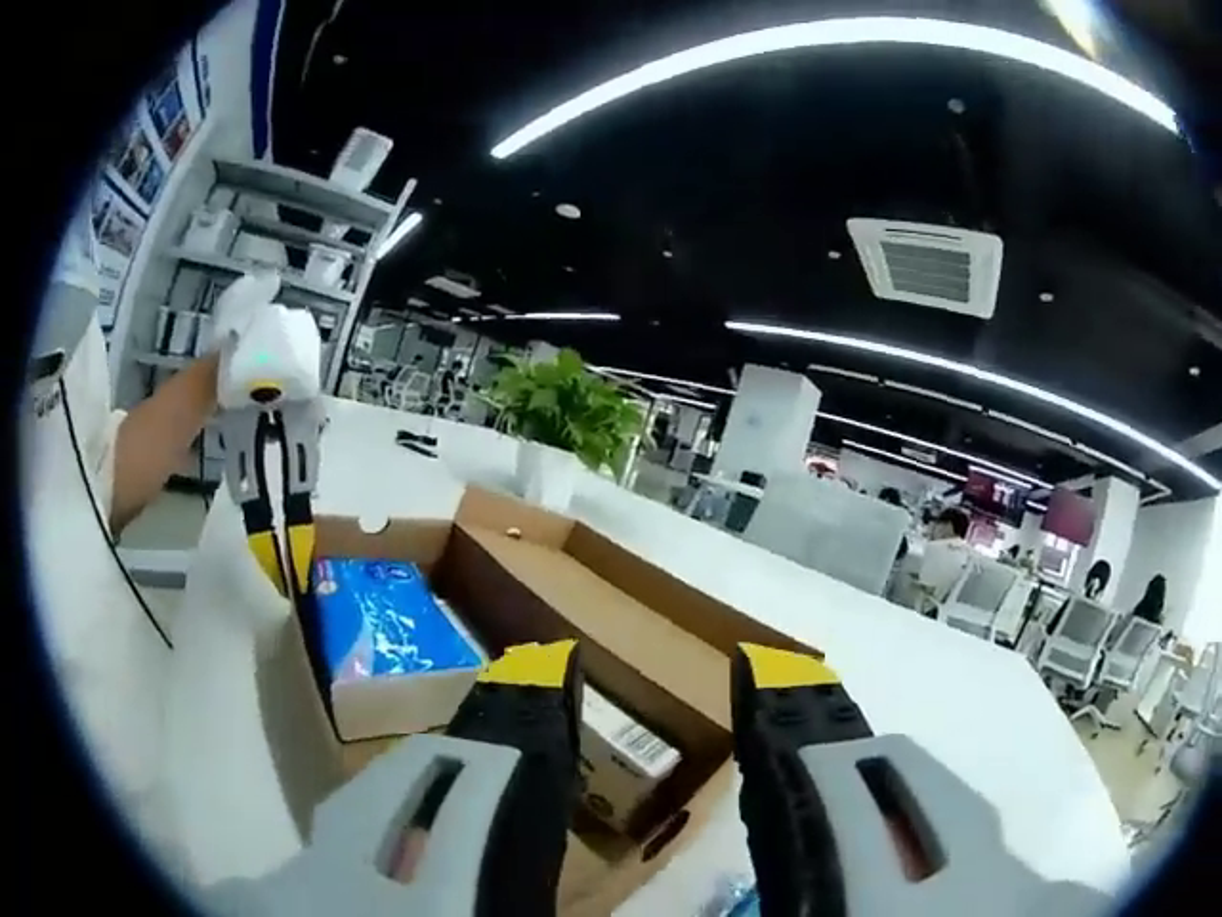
From where this photo was taken, how far away is the green leafy plant located at <562, 405>? Roughly is fine.
=> Around 79 centimetres
In three-dimensional space, how far apart are the plain brown cardboard shoe box located at <527, 574> and the green leafy plant located at <562, 405>? Roughly is fine.
=> Around 54 centimetres
Is the green leafy plant located at <562, 405> more than 40 centimetres in width?
=> Nope
depth from camera for the plain brown cardboard shoe box located at <527, 574>
Roughly is fine.
=> Around 29 centimetres
